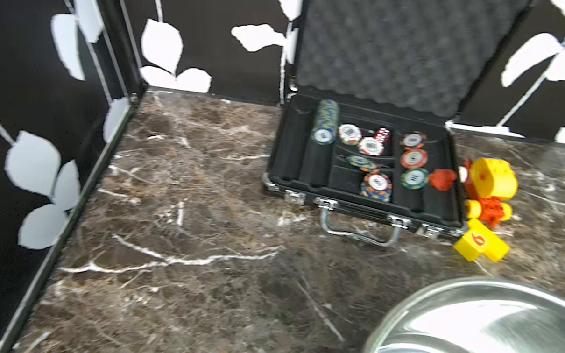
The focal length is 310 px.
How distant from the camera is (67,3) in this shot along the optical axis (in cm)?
44.4

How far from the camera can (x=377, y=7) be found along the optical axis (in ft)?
1.551

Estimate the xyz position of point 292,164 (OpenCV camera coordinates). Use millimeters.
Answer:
(14, -18, 502)

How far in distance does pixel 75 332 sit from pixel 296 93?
1.535 feet

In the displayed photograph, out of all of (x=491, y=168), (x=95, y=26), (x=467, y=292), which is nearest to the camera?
(x=467, y=292)

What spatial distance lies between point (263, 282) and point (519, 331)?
268 mm

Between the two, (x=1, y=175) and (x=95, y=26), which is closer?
(x=1, y=175)

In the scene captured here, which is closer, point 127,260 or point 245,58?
point 127,260

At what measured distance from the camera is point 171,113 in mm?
574

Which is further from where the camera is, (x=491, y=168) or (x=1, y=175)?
(x=491, y=168)

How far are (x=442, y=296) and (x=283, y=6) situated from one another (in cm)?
44.8

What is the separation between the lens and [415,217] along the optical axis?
0.451 meters

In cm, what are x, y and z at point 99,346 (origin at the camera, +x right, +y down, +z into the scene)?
(-20.9, 18.1, 33.9)

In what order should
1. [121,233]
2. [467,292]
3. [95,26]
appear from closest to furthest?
[467,292]
[121,233]
[95,26]

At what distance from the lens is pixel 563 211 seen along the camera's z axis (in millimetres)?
530

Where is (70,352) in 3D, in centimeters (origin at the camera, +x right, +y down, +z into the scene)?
(-23.8, 18.5, 33.3)

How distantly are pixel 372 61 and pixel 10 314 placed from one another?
24.35 inches

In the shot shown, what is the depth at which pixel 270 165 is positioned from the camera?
1.563ft

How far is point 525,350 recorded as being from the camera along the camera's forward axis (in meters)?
0.294

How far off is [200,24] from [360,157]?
344 millimetres

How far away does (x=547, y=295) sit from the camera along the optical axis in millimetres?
254

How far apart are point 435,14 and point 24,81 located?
551 millimetres

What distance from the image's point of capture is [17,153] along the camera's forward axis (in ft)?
1.240
